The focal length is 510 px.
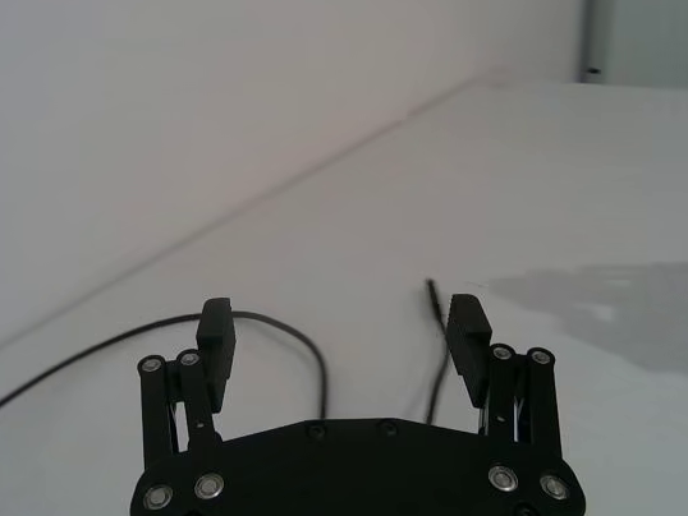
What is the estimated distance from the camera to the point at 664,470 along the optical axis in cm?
23.3

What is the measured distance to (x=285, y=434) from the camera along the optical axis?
112mm

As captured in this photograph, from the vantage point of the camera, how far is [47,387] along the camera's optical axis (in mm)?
374

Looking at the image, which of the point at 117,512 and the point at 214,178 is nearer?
the point at 117,512

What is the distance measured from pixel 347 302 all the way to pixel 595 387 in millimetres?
183

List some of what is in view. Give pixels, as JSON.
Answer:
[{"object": "cable", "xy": [322, 392]}]

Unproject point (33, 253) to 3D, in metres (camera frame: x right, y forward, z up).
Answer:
(-0.265, 0.416, 0.004)

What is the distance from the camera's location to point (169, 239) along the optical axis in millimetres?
511

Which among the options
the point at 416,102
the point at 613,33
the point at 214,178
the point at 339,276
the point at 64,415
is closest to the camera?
the point at 64,415

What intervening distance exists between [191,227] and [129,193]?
0.257ft

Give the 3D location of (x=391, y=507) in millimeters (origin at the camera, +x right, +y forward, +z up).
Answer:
(9, 97, -48)

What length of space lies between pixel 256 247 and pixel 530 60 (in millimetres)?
717

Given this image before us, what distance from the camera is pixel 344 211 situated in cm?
52.9

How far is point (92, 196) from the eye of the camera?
1.447ft

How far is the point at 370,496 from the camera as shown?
99 millimetres

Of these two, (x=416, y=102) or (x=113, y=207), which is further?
(x=416, y=102)

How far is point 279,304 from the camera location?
16.20 inches

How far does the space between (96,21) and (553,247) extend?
1.338ft
